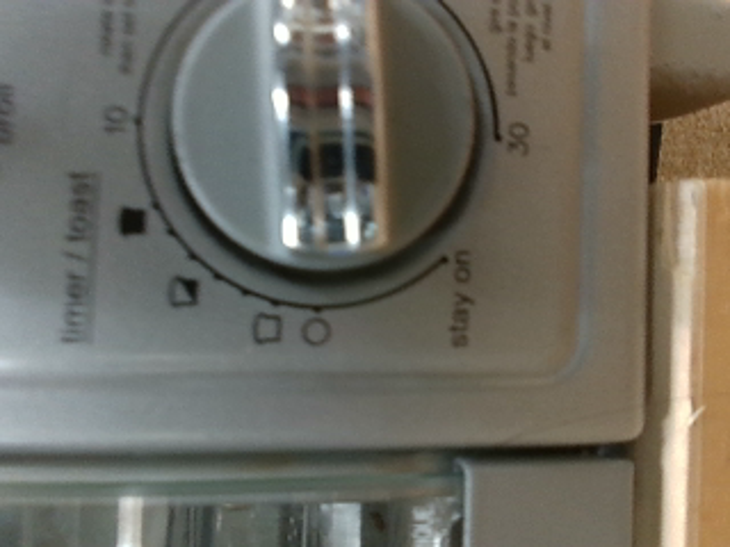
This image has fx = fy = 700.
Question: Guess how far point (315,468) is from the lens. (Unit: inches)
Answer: Around 3.5in.

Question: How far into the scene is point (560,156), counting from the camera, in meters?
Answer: Around 0.089m.

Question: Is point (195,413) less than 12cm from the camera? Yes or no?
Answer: Yes.

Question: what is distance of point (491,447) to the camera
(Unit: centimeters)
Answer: Around 9.0cm.

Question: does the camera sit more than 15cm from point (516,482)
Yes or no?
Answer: No.

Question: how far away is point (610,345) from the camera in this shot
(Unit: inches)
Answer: Around 3.6in.

